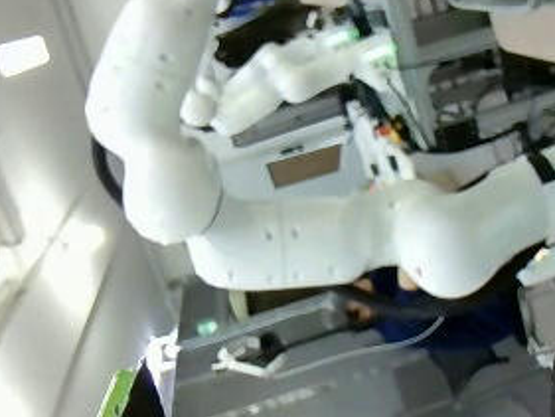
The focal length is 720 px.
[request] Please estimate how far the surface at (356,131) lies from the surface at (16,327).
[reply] 183.1 cm
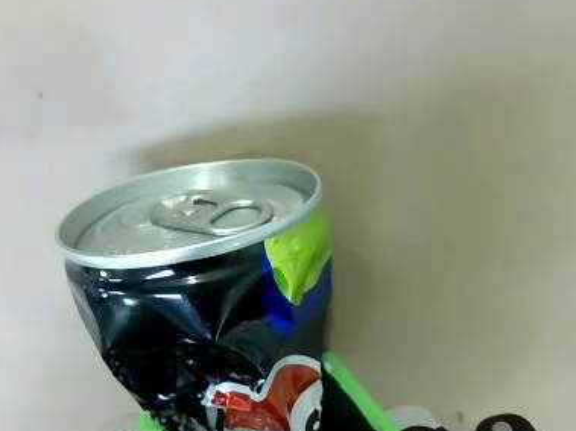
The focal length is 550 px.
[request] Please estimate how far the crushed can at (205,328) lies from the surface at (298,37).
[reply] 6.2 cm
